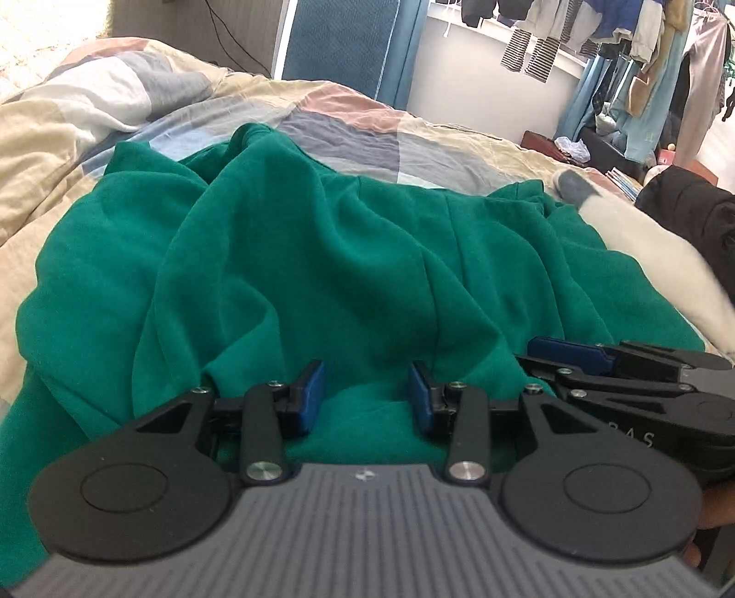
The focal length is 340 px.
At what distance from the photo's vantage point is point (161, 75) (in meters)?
0.384

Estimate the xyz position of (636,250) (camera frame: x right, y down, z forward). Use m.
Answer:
(0.362, -0.053, 0.359)

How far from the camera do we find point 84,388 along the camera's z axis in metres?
0.099

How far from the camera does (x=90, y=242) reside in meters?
0.139

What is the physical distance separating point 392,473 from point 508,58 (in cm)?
215.2

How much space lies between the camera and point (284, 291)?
161 mm

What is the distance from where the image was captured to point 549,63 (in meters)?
1.239

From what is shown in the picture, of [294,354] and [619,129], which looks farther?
[619,129]

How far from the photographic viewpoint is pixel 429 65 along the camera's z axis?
1.783 m

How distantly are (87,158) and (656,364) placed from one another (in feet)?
1.821

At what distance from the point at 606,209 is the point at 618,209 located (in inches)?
1.53

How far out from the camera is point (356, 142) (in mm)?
486

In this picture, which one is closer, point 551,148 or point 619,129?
point 619,129

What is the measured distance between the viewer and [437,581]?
0.035 metres

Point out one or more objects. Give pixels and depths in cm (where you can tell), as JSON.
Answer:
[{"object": "large green garment", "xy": [321, 254], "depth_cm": 16.9}, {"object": "patchwork quilt", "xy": [350, 134], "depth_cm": 50.4}, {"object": "dark garment", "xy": [690, 206]}]

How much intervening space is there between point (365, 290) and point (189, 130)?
0.422m

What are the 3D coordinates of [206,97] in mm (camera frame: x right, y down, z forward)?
(-287, -345, 503)

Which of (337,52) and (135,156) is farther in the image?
(337,52)
